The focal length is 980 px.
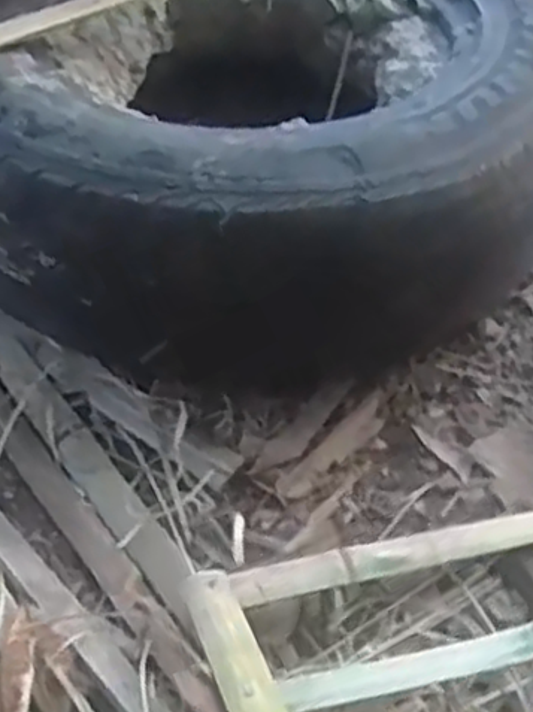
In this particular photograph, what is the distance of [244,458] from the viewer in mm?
723

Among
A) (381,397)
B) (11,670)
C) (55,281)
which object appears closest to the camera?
(11,670)

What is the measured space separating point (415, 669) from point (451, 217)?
0.983 ft

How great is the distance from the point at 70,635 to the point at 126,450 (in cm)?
16.0

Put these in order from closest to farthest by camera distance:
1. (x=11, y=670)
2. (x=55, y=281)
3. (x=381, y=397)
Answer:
(x=11, y=670) → (x=55, y=281) → (x=381, y=397)

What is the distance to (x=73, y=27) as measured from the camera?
0.840 meters

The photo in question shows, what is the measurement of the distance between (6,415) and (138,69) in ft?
1.174

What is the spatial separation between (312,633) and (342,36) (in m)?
0.577

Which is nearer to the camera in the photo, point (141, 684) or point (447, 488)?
point (141, 684)

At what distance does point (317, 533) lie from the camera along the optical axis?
0.688m

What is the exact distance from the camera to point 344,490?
2.340 ft

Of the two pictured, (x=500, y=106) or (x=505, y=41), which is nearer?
(x=500, y=106)

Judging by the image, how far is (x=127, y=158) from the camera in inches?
25.66

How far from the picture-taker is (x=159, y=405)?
739 millimetres

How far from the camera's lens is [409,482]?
732mm

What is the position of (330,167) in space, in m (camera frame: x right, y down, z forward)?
(0.044, -0.128, 0.661)

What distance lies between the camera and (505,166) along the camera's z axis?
27.65 inches

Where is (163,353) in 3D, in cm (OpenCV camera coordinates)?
(-7.3, -0.2, 70.0)

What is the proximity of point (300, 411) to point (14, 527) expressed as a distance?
22.5 cm

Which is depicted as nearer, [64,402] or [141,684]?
[141,684]

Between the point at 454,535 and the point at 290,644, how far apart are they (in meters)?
0.134

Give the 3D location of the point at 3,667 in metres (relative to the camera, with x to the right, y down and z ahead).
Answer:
(-0.161, 0.192, 0.610)

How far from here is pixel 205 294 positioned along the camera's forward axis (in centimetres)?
66.8
